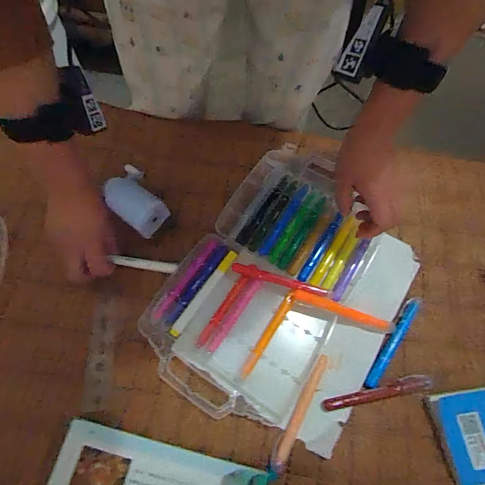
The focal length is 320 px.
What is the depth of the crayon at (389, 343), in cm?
39.4
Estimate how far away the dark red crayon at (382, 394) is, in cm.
37.2
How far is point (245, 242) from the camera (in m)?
0.41
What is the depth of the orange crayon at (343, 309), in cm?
40.0
